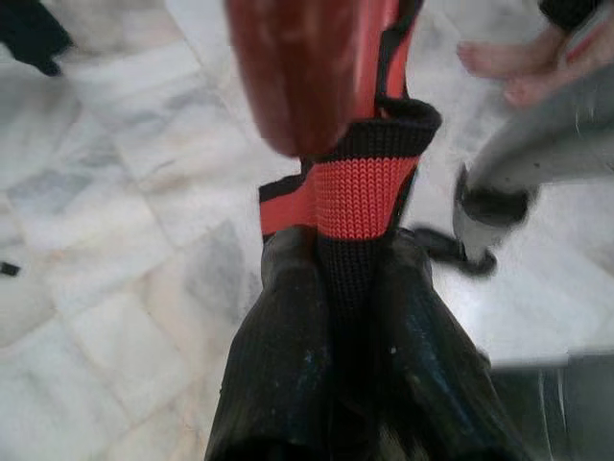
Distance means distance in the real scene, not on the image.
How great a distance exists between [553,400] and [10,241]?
1023 millimetres

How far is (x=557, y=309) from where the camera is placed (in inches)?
31.53

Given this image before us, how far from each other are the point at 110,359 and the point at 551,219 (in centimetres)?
99.5

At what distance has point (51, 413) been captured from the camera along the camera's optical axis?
0.737 m

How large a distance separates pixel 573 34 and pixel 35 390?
4.474 ft

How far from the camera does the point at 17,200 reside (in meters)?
0.876

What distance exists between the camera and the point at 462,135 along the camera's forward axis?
927 millimetres

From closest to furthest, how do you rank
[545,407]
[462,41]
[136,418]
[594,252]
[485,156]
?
[545,407], [485,156], [136,418], [594,252], [462,41]

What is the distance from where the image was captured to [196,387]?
2.459 feet

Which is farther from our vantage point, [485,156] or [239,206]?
[239,206]

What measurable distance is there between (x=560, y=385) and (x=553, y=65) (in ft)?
3.080

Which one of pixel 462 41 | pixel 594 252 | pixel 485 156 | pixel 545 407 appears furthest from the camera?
pixel 462 41

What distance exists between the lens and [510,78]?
97.2 cm

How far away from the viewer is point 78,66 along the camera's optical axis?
97.7cm

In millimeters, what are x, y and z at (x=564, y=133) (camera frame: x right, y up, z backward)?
(216, 82, -323)

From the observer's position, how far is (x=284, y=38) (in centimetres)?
8.4

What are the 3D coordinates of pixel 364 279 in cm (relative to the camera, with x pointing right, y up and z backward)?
(1.0, -0.9, -7.1)

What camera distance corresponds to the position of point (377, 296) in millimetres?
65

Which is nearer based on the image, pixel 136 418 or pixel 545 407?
pixel 545 407

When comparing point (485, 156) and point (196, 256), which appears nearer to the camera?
point (485, 156)

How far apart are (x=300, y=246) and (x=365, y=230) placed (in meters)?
0.014

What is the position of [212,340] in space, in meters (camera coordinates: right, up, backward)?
(-0.196, -0.222, -0.777)

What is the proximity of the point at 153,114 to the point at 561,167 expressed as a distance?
876 millimetres
